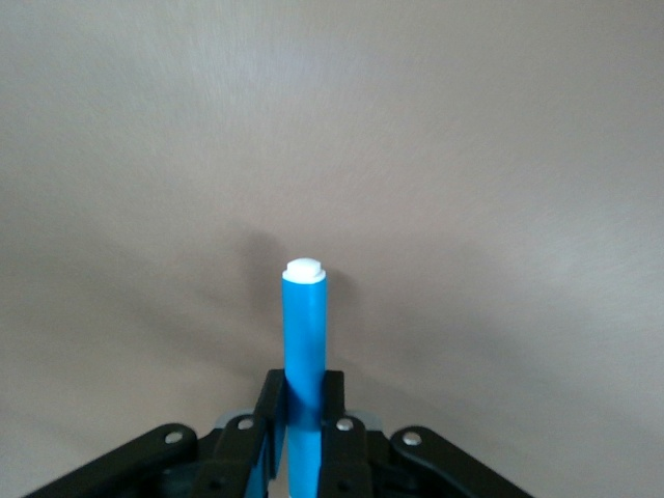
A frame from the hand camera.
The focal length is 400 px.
* **lens-to-blue marker distance:** 5.3 inches
* **range to the surface at [195, 84]:** 6.3 inches
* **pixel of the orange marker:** not visible
